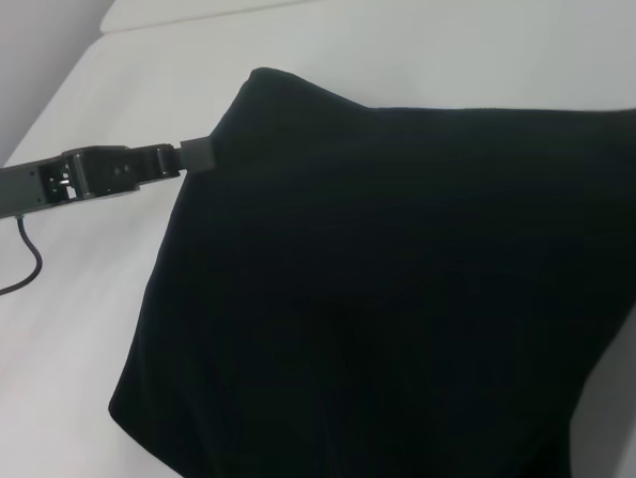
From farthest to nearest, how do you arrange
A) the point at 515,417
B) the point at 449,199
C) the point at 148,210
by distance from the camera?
the point at 148,210 > the point at 449,199 > the point at 515,417

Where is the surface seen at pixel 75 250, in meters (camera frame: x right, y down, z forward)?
(-0.191, 0.009, 0.512)

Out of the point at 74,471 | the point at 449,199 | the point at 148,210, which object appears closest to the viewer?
the point at 449,199

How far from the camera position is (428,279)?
0.29m

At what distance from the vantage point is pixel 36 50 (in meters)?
0.77

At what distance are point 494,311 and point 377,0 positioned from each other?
270mm

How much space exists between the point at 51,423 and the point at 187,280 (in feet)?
0.46

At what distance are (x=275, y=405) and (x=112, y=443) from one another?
123 millimetres

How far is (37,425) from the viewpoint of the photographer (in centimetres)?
41.6

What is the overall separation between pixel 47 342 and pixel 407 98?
30.1 centimetres

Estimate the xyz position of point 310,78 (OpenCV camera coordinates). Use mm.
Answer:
(-5, -110, 445)

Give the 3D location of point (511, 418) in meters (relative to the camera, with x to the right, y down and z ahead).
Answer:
(0.071, 0.066, 0.241)

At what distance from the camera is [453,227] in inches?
11.43

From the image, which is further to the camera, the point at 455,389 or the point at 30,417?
the point at 30,417

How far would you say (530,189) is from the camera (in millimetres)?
282

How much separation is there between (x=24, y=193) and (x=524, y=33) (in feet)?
0.92

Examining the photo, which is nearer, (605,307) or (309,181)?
(605,307)

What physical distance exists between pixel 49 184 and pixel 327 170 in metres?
0.15

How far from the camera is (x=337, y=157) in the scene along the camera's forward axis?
34.9 cm

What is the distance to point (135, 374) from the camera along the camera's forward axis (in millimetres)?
351

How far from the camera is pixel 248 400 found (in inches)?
12.02

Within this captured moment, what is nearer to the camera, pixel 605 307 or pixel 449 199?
pixel 605 307

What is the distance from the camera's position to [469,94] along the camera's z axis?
1.140 feet
